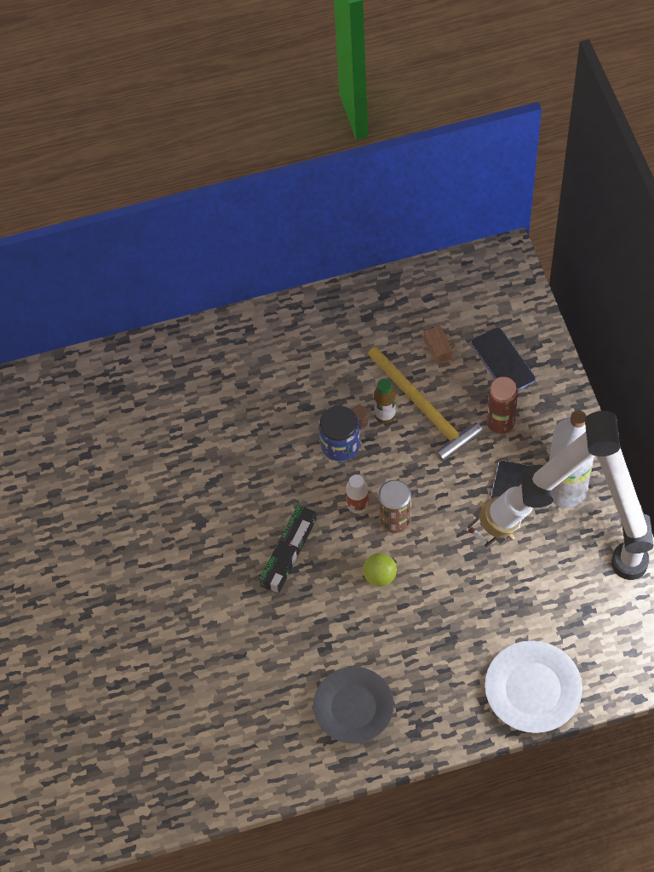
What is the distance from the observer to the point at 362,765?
3337mm

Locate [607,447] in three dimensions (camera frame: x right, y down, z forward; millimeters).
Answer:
(489, 20, 2992)

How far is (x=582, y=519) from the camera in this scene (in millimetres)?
3565

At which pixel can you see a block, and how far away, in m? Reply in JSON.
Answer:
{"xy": [438, 344], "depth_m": 3.738}

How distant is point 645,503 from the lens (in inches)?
152.34

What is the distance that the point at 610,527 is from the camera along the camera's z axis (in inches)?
139.88

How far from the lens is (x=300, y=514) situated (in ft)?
11.67

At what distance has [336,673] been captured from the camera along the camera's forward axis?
11.194 ft

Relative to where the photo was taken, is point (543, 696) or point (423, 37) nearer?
point (543, 696)

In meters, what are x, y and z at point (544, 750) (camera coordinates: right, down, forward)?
(0.543, 0.785, 4.283)

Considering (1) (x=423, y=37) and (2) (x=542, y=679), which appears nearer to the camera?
(2) (x=542, y=679)

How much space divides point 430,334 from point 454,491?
0.37 meters

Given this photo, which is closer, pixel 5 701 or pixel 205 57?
pixel 5 701

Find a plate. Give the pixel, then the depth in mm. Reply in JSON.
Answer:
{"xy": [353, 705], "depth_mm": 3391}

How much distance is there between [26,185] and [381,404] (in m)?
1.99

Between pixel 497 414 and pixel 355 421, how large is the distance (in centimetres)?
29.8

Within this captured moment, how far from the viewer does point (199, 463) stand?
3667mm

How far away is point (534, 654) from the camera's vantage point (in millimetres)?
3418

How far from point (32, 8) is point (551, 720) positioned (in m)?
3.22
